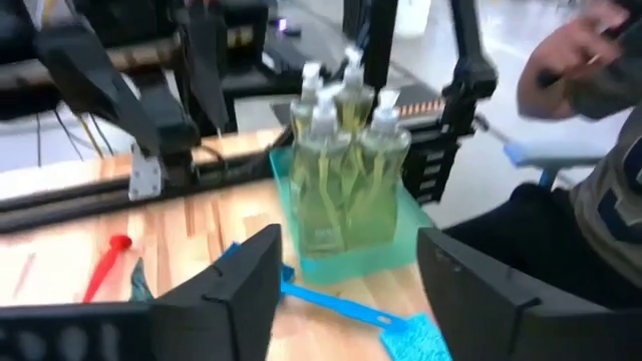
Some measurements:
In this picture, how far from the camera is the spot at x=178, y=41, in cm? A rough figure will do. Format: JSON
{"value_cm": 23}
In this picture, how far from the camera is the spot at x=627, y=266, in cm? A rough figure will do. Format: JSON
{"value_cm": 60}
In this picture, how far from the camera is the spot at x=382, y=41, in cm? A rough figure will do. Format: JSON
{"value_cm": 53}
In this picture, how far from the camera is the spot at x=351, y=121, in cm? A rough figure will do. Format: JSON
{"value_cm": 47}
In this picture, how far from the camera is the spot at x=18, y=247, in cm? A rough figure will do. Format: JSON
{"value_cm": 47}
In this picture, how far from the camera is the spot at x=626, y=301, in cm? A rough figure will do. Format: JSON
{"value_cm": 58}
